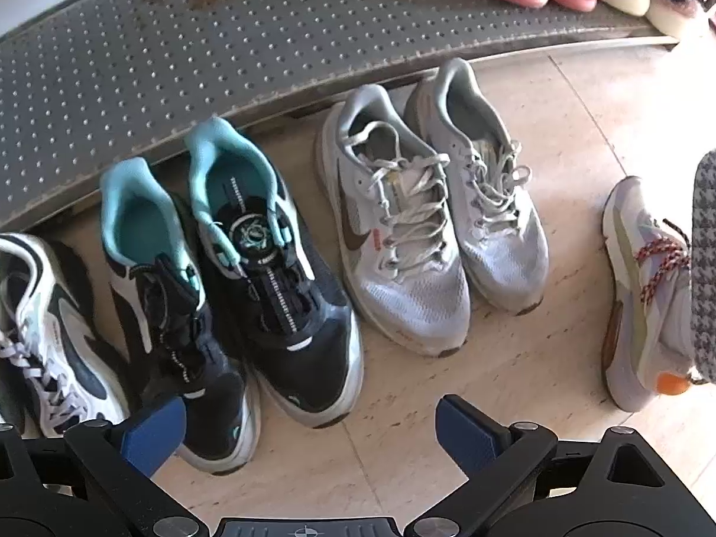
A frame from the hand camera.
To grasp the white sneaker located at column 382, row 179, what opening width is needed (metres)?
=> 0.097
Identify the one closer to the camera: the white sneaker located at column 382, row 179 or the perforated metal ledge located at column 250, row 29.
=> white sneaker
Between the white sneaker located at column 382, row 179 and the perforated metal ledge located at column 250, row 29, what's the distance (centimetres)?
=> 23.1
